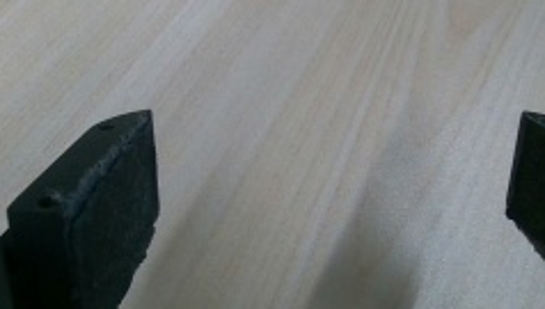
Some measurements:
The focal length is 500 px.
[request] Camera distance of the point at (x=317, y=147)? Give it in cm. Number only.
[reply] 13.4
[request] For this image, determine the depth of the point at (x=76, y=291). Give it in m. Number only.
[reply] 0.067
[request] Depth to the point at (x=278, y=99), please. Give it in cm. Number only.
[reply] 13.8
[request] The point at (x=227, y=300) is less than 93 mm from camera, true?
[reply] no
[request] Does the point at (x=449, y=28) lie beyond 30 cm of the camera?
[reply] no
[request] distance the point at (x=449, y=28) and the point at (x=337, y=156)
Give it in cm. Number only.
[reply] 6.1
